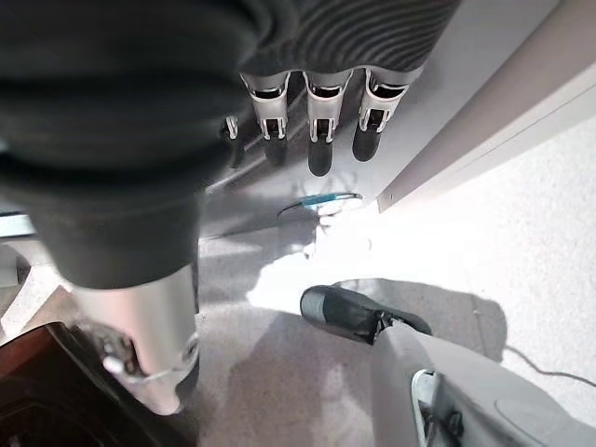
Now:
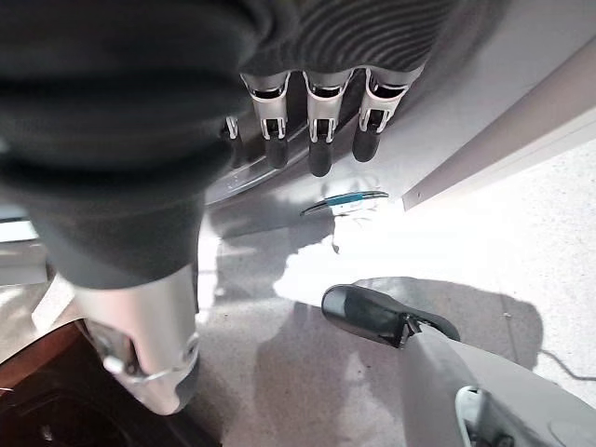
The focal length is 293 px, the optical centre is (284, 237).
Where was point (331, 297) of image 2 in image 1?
[309, 297]
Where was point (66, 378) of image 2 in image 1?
[36, 384]
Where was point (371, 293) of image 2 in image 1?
[347, 293]
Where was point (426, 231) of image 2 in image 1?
[400, 232]
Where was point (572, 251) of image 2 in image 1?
[536, 251]
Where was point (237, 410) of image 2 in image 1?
[215, 413]
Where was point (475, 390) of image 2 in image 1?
[431, 373]
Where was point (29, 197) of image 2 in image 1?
on the gripper
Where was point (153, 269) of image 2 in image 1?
on the gripper
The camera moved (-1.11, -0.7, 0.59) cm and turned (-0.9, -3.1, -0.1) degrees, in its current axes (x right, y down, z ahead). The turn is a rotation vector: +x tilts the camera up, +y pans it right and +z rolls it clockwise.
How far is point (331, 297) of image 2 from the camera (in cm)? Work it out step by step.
Match in image 1: (309, 297)
Lens distortion: small
Without the rotation = (309, 297) rotated by (0.9, 3.1, 0.1) degrees = (325, 293)
Shift in x = 325 - 331 = -6 px, too small to triangulate
Depth by eye: about 54.6 cm
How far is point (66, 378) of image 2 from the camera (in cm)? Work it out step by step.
Match in image 1: (36, 384)
Lens distortion: small
Without the rotation = (36, 384) rotated by (0.9, 3.1, 0.1) degrees = (63, 372)
Shift in y = 372 - 378 = -6 px, too small to triangulate
Depth by eye: about 48.7 cm
